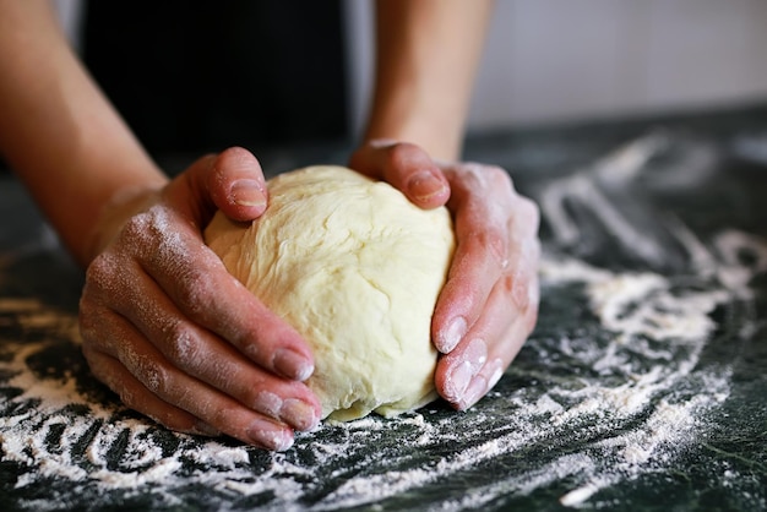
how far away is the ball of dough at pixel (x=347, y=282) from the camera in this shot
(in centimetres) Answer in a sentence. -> The ball of dough at pixel (x=347, y=282) is at a depth of 52.3 centimetres.
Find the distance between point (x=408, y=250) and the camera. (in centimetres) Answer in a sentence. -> By my estimate, point (x=408, y=250) is 54.2 centimetres from the camera.
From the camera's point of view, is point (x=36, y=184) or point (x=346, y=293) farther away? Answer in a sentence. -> Between point (x=346, y=293) and point (x=36, y=184), the object deeper in the scene is point (x=36, y=184).
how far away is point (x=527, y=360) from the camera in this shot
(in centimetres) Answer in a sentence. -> The scene depth at point (x=527, y=360) is 59.2 centimetres.
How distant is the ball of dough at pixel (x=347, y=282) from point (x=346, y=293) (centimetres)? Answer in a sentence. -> In the real scene, point (x=346, y=293) and the ball of dough at pixel (x=347, y=282) are separated by 0.5 centimetres, point to point.
